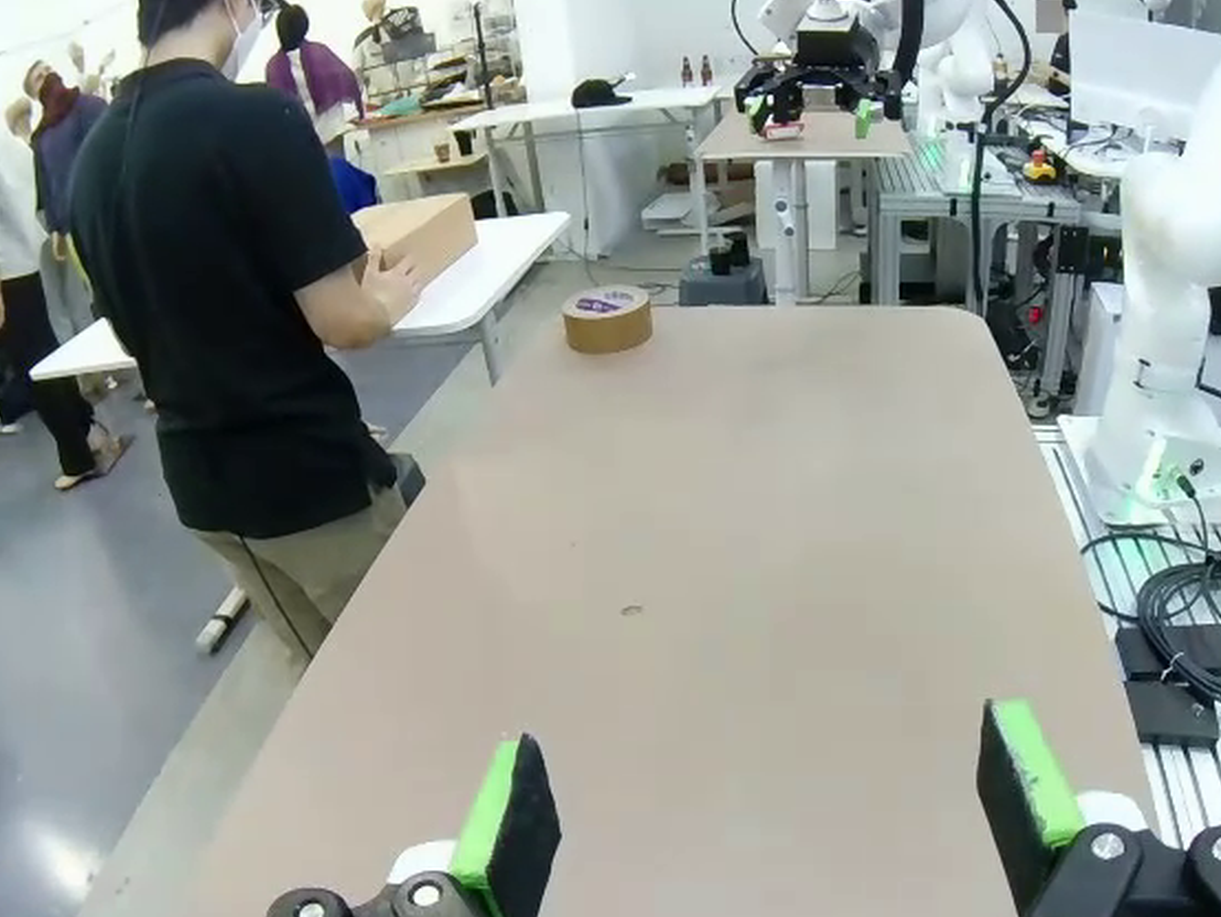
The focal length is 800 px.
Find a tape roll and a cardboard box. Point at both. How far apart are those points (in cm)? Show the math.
Tape roll: pixel (609, 318), depth ≈ 95.2 cm
Cardboard box: pixel (428, 230), depth ≈ 130.5 cm
Offset across the image ≈ 44.3 cm
Depth offset = 130.5 - 95.2 = 35.3 cm
Straight-line distance = sqrt(offset across the image^2 + depth offset^2) = sqrt(44.3^2 + 35.3^2) = 56.6 cm
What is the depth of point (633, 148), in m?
4.050
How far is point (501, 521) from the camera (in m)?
0.702
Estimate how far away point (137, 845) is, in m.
1.327
